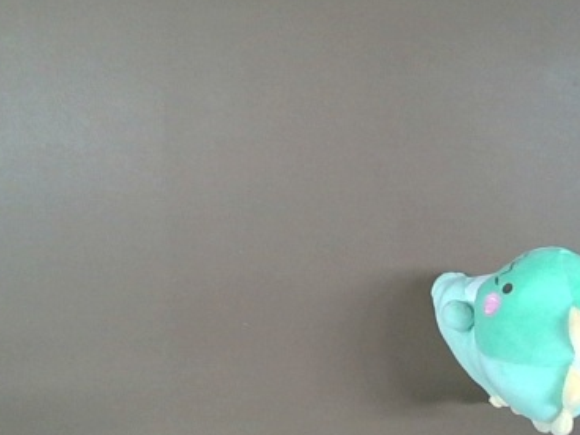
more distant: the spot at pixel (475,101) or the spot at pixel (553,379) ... The spot at pixel (475,101).
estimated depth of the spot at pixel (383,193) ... 0.576 m.
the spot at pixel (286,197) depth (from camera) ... 0.580 m.
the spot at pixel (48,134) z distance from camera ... 0.589 m.
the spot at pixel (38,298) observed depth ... 0.594 m.
